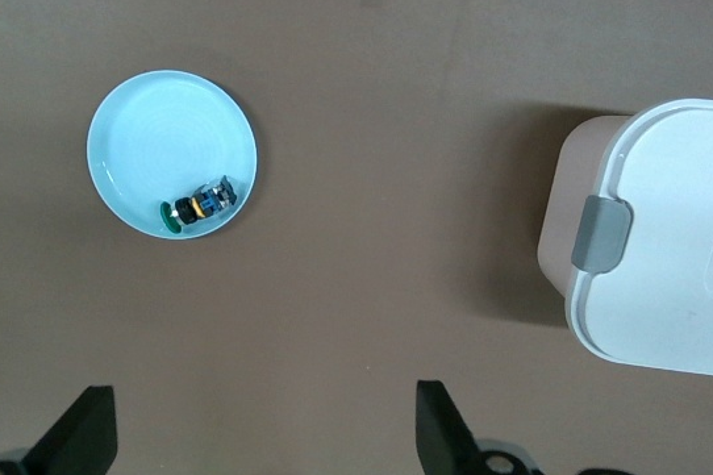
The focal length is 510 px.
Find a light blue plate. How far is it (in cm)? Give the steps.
Position in the image: (138, 141)
Opposite edges: (87, 154), (257, 154)
Apparent size = 257 - 87 = 170 px
Actual size: about 18.8 cm
Depth = focal length * actual size / apparent size = 510 * 18.8 / 170 = 56.4 cm
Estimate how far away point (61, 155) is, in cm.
57.9
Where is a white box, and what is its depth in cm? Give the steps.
Position in the image: (653, 274)
Opposite edges: (628, 119), (628, 362)
Apparent size = 362 - 119 = 243 px
Actual size: about 21.7 cm
Depth = focal length * actual size / apparent size = 510 * 21.7 / 243 = 45.5 cm
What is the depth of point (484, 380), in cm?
62.8
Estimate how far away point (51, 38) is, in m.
0.552
